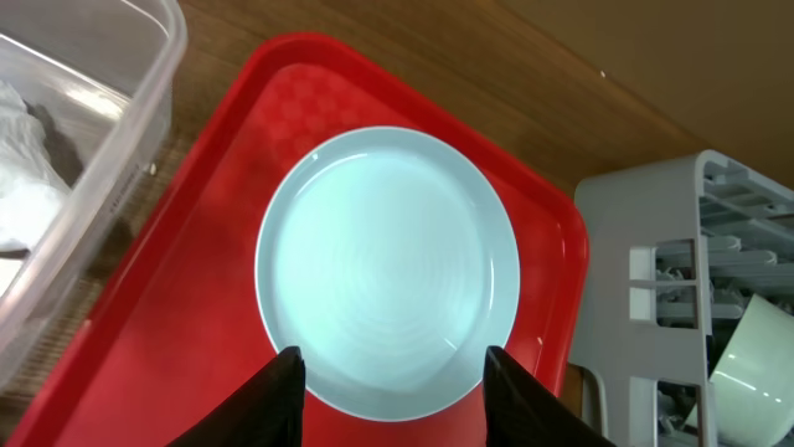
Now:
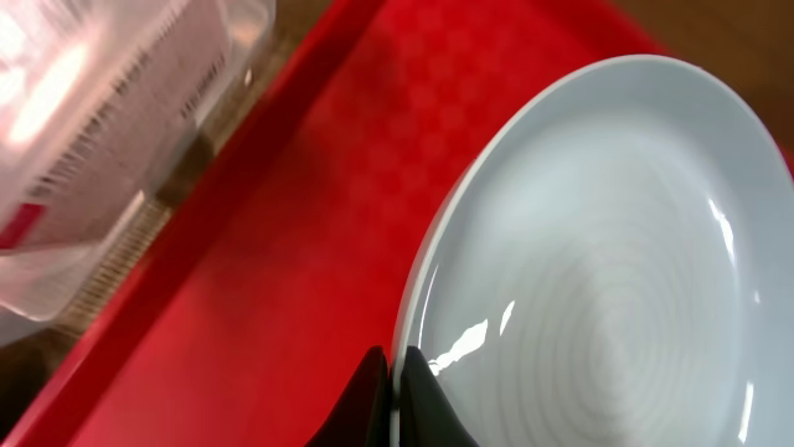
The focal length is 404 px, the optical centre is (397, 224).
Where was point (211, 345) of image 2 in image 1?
[147, 381]
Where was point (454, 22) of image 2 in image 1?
[310, 111]
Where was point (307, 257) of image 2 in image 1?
[218, 300]
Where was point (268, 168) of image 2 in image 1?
[178, 237]
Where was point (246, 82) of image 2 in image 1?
[151, 172]
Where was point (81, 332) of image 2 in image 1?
[28, 393]
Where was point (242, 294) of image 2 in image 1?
[169, 337]
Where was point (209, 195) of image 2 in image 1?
[133, 265]
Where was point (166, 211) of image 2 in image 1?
[95, 282]
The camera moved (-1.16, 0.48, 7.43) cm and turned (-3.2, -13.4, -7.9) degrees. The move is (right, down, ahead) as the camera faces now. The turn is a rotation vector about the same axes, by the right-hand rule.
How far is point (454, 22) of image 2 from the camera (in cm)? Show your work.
In image 1: (310, 111)
Lens distortion: small
Without the rotation = (310, 111) rotated by (3.2, 13.4, 7.9) degrees = (423, 84)
Shift in y = 84 - 22 = 62 px
Pixels from centre = 84 - 224 = -140 px
Depth = (focal length * move down - pixels from centre * move ahead) / shift = (404 * 0.48 - (-140) * 7.43) / 62 = (193.92 - (-1040.2)) / 62 = 1234.12 / 62 = 19.9 cm
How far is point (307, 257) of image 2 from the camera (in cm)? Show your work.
In image 1: (218, 300)
Lens distortion: small
Without the rotation = (218, 300) rotated by (3.2, 13.4, 7.9) degrees = (316, 255)
Shift in x = 316 - 307 = 9 px, too small to triangulate
Depth by eye: about 17.4 cm
